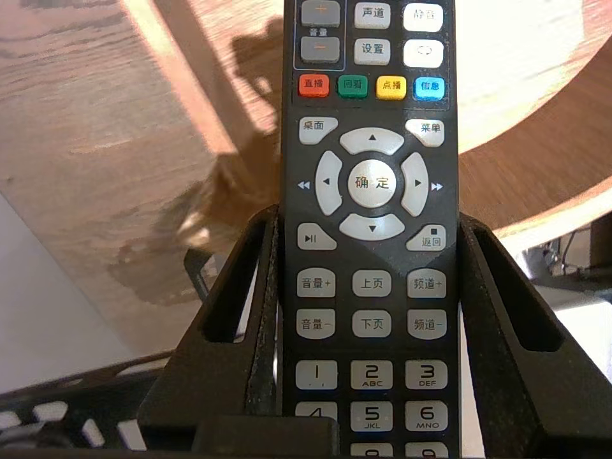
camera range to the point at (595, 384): 5.9 cm.
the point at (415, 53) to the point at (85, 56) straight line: 80.6 cm.
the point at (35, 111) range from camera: 79.6 cm.
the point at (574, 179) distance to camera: 21.9 cm.
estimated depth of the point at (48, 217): 91.0 cm.
